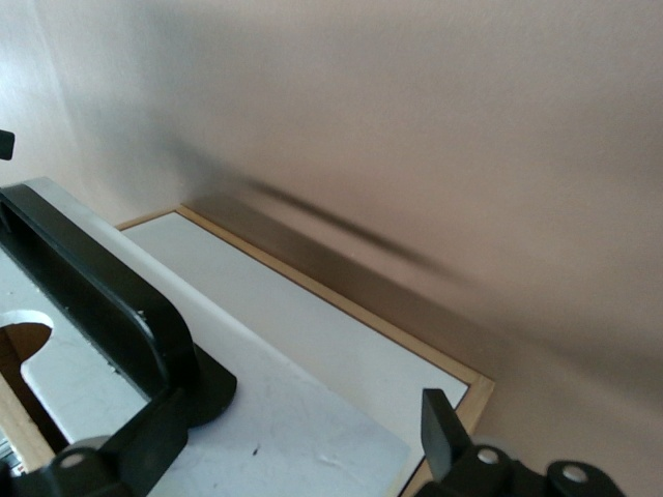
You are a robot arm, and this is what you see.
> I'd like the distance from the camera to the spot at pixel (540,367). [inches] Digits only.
8.6
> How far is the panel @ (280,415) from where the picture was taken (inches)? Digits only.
5.9
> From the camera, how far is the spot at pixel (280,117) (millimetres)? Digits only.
266
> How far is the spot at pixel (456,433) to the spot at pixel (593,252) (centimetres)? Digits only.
11.2
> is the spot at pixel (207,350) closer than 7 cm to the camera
nope
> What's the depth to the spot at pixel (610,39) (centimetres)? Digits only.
14.3
